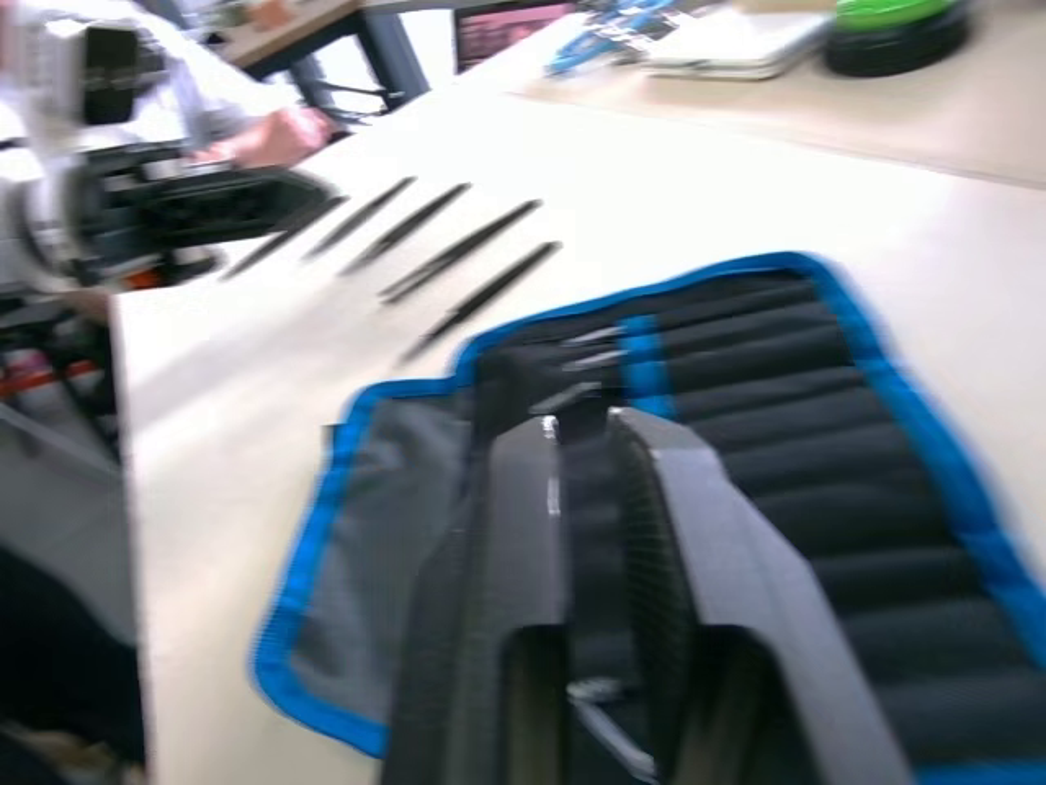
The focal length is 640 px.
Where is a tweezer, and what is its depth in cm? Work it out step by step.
Pixel: (445, 260)
Opposite edges: (384, 300), (537, 199)
Size in pixels = sqrt((537 - 384)**2 + (300 - 199)**2) = 183 px
Physical size ~ 11.6 cm
Depth = focal length * physical size / size in pixels = 640 * 11.6 / 183 = 40.6 cm
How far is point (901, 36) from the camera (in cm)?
35.5
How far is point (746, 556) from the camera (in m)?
0.063
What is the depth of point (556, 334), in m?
0.289
